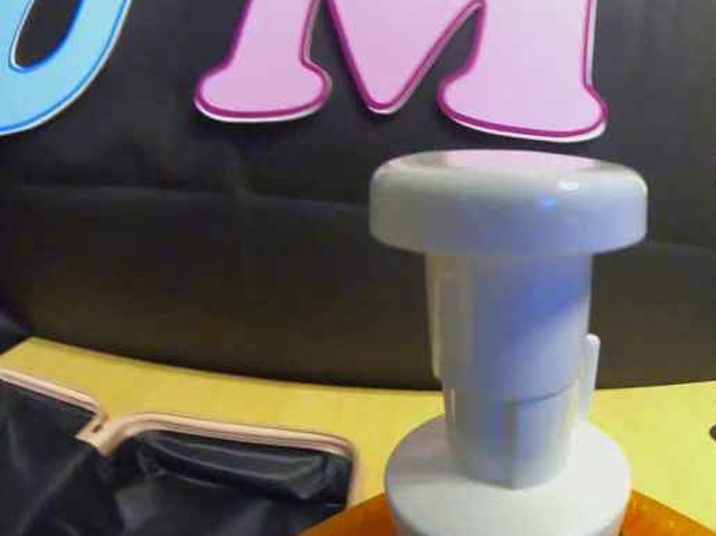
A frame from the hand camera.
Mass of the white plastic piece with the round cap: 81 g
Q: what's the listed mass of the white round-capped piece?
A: The white round-capped piece is listed at 81 g.
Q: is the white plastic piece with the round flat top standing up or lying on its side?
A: standing upright
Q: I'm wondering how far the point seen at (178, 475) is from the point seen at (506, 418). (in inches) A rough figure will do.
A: Approx. 15 in
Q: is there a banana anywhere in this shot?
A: No, there's no banana in view.
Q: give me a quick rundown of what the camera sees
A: A white plastic piece with a wide round cap stands in front, with orange parts at the bottom edge. Behind it is a yellowish wood-look surface with a black item trimmed in pinkish piping on the left. A black backdrop with big pink and blue letters fills the back.
